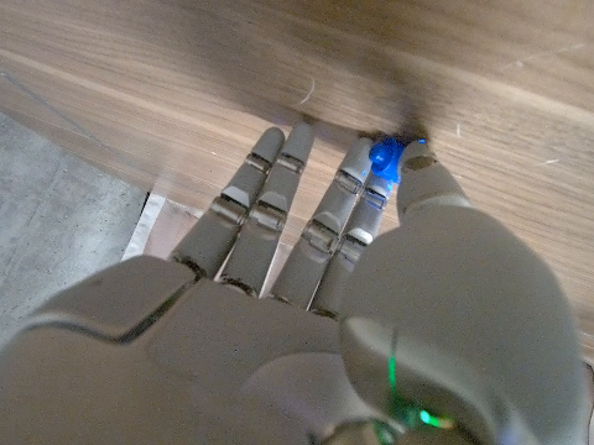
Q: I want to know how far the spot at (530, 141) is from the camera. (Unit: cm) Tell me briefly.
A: Somewhere near 11.0 centimeters.
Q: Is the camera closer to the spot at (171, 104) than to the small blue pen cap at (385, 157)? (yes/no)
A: No
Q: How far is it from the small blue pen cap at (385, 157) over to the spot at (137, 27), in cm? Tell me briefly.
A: Around 13.2 centimeters, point to point.
